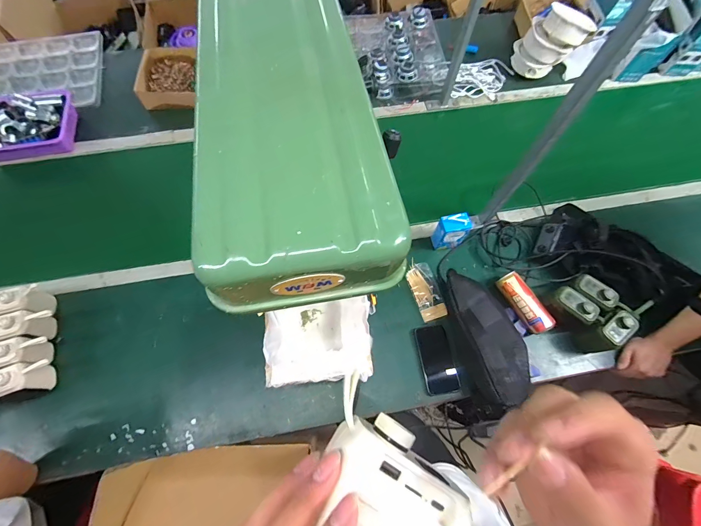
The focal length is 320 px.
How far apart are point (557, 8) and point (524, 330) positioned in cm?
96.2

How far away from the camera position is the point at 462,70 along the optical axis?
1093 mm

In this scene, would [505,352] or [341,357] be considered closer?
[341,357]

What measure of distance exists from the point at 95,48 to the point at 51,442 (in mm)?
1213

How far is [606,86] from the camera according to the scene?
112.5 cm

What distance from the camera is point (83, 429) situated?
2.176 feet

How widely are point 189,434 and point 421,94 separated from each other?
3.742 feet

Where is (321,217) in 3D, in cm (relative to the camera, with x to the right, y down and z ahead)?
(-1.8, -2.8, 19.7)

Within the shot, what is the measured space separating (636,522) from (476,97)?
44.47 inches

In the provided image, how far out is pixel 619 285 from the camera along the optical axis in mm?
769

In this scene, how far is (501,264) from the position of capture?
0.803 metres

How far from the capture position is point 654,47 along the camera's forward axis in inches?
39.44

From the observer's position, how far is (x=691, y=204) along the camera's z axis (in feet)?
2.924

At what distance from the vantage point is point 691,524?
0.896 metres

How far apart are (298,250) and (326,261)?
0.018 meters

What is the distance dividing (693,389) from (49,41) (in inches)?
85.42

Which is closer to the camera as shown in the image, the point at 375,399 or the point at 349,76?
the point at 349,76

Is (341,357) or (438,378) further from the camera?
(438,378)

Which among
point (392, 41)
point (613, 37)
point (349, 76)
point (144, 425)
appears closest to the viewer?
point (349, 76)

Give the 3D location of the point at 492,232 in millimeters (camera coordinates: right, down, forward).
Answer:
(381, -80, 850)

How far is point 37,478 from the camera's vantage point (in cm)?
62.0

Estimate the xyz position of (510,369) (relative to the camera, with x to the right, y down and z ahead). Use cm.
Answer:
(32.8, 21.9, 64.8)

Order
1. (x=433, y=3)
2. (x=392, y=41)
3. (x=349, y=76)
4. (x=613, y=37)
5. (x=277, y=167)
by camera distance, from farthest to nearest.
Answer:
(x=433, y=3) → (x=392, y=41) → (x=613, y=37) → (x=349, y=76) → (x=277, y=167)
